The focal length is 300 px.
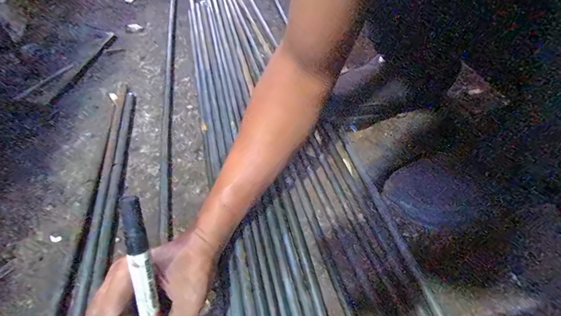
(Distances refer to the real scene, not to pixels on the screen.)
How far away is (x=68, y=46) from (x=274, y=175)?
48.3 cm

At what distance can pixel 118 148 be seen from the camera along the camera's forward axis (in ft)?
1.41

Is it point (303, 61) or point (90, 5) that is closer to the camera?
point (303, 61)

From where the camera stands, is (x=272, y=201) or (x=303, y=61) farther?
(x=272, y=201)

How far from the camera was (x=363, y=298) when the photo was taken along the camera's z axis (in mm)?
328

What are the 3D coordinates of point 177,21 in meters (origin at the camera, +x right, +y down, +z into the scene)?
(-0.222, -0.294, 0.646)

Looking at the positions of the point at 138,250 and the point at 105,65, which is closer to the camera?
the point at 138,250

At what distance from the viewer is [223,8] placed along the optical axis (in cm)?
68.4

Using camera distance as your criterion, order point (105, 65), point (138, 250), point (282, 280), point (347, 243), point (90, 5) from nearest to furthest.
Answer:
point (138, 250), point (282, 280), point (347, 243), point (105, 65), point (90, 5)

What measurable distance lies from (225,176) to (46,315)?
0.736 ft

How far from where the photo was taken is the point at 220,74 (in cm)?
53.6

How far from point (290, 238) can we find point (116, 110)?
1.127ft

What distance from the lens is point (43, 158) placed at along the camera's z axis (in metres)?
0.41

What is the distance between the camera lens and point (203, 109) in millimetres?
484

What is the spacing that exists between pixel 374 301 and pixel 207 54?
0.49 meters

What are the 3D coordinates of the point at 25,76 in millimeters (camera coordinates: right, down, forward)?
(-410, -131, 482)

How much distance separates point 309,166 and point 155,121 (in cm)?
25.4

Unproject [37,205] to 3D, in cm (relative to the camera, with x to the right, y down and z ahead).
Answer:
(-30.6, 5.9, 37.8)

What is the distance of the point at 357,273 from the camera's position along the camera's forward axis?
343mm

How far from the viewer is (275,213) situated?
14.57 inches

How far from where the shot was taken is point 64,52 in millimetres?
536

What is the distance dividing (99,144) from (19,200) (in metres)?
0.12

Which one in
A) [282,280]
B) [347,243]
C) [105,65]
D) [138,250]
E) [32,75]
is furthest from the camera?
[105,65]
